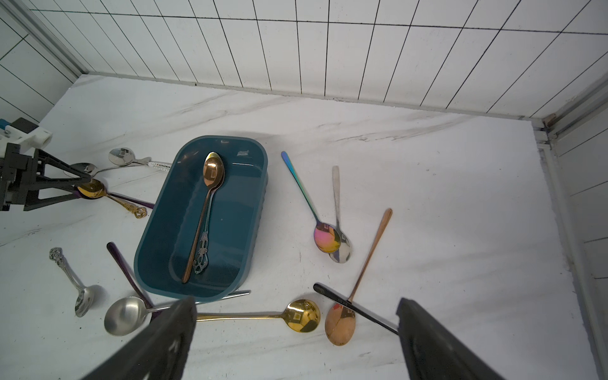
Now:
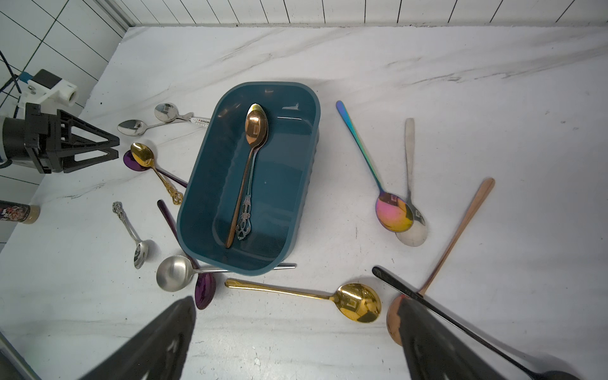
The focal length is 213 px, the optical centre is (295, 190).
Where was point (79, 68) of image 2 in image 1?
[17, 108]
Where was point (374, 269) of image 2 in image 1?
[315, 286]
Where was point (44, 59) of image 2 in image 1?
out of view
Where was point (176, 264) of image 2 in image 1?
[128, 306]
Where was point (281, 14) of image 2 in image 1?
[235, 80]
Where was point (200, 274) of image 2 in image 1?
[154, 312]
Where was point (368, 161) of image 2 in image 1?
[307, 199]
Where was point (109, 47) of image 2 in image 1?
[56, 90]
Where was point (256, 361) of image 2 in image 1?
out of view
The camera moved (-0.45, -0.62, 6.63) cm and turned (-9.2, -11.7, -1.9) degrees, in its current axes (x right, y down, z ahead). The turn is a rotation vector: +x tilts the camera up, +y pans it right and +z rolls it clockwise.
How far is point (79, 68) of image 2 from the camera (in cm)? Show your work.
Same point in image 1: (17, 108)
Lens distortion: small, but non-square pixels can throw off triangulation
Depth ≈ 56.2 cm
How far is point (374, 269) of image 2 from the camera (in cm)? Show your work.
Same point in image 1: (315, 286)
Lens distortion: small
With the camera's turn undone = (315, 286) rotated by (9.2, 11.7, 1.9) degrees = (355, 251)
Shift in x = 355 - 374 = -19 px
Pixels from centre = 355 - 295 = 60 px
Depth = (focal length * move right - pixels from centre * move ahead) / shift = (213 * (-0.45) - 60 * 6.63) / (-19) = (-95.85 - 397.8) / (-19) = -493.65 / (-19) = 26.0 cm
